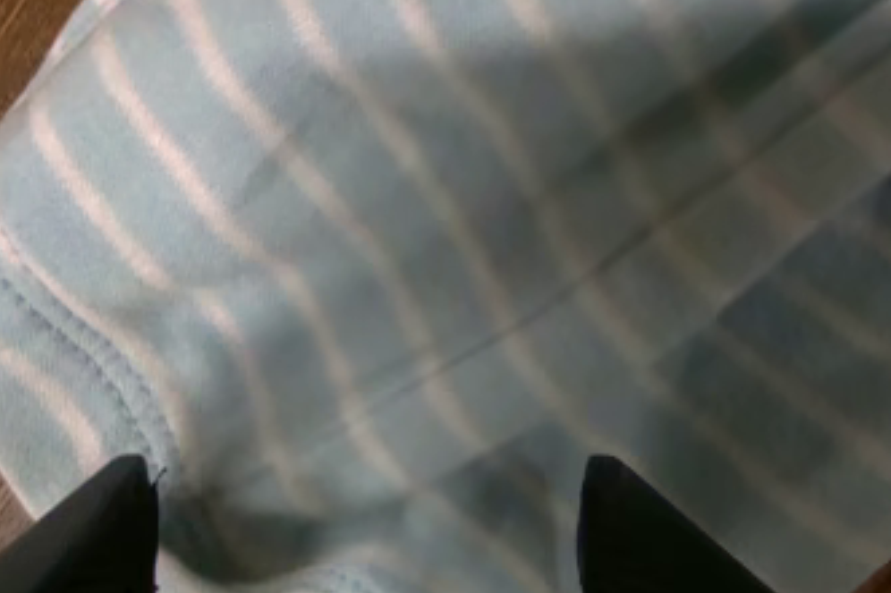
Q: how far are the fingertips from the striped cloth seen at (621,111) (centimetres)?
5.2

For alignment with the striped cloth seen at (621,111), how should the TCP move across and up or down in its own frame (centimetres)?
right 2.9 / up 3.6

